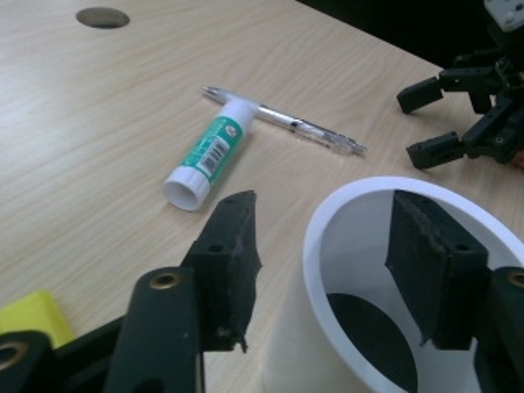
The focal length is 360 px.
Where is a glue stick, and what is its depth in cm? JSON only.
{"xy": [189, 182], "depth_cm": 20.9}
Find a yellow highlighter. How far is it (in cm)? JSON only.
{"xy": [33, 313], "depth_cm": 15.5}
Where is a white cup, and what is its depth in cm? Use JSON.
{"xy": [315, 362], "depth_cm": 10.5}
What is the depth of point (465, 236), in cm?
7.7
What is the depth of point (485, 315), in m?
0.071
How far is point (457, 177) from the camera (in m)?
0.309
